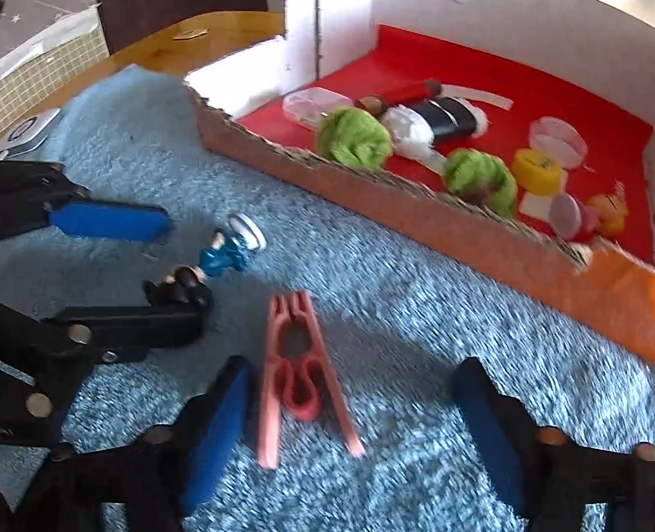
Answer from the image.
<question>depth of the pink clothes peg at (297,375)
Report lengths in centimeters.</question>
<answer>10.9 centimetres</answer>
<question>what depth is the spot at (450,313) at
Report lengths in centimeters.</question>
<answer>13.1 centimetres</answer>
<question>Estimate the camera's range to the spot at (478,366). Report lengths in centimeters.</question>
<answer>10.1 centimetres</answer>
